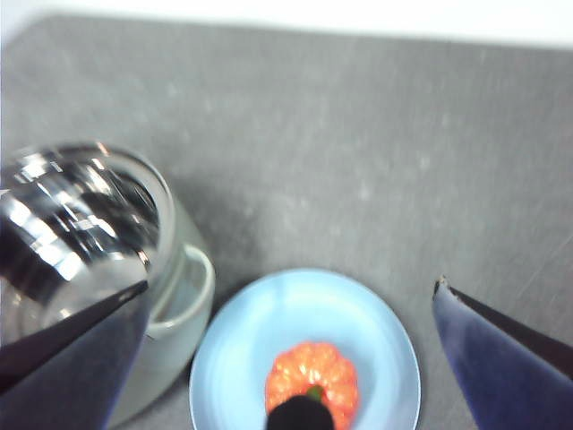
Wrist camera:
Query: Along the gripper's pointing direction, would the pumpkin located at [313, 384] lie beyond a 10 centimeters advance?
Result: Yep.
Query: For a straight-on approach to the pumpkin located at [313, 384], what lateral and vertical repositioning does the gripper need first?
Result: Right 1.6 centimeters and down 16.5 centimeters.
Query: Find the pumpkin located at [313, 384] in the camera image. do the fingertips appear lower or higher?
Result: Higher.
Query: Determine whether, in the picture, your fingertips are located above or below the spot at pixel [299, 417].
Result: Above.
